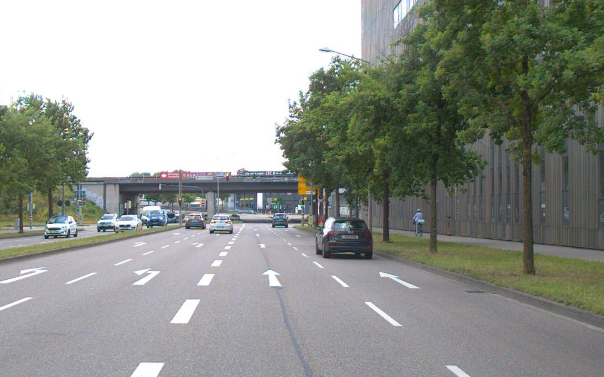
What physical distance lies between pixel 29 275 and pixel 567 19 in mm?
13374

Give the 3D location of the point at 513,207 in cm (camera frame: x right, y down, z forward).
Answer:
(1068, 91, 4044)

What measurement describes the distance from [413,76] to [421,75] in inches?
60.0

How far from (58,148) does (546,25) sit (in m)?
66.3

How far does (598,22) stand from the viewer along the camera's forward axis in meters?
16.9

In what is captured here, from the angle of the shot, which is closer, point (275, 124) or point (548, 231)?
point (548, 231)

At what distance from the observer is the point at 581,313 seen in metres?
12.4

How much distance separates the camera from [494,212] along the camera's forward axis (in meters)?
43.3

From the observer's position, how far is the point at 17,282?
1639 centimetres

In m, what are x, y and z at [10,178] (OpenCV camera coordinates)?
(-22.66, -0.71, 60.51)

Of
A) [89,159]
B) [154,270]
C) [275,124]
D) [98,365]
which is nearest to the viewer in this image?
[98,365]

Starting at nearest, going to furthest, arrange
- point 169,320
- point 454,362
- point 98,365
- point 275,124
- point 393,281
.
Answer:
1. point 98,365
2. point 454,362
3. point 169,320
4. point 393,281
5. point 275,124

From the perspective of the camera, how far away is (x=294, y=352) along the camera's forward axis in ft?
28.7

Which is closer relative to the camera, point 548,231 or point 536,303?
point 536,303

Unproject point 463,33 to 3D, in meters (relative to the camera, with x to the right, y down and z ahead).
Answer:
(4.09, -3.75, 20.37)

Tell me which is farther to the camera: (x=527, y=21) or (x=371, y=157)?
(x=371, y=157)

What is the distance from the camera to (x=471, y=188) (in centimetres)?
4784

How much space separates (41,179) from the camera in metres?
70.8

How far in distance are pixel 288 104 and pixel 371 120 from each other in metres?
40.0

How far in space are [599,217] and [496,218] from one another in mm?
12405

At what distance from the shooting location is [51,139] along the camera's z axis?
66.2 meters

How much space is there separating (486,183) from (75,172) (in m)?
43.3

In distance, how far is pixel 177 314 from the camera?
11802 millimetres
